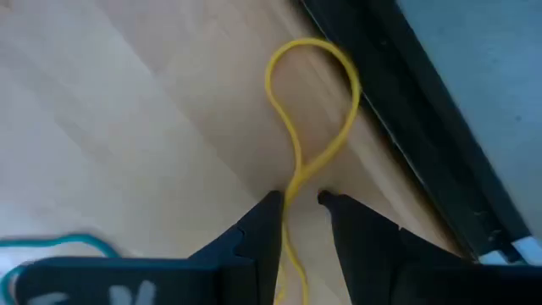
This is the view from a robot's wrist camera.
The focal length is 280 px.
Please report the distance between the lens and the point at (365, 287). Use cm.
7.3 cm
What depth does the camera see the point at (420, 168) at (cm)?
8.9 cm
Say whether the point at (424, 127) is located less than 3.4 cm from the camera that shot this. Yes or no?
no
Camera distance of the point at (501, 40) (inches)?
2.9 in
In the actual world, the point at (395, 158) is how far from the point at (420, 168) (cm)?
0.9 cm
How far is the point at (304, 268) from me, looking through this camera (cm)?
10.8 cm
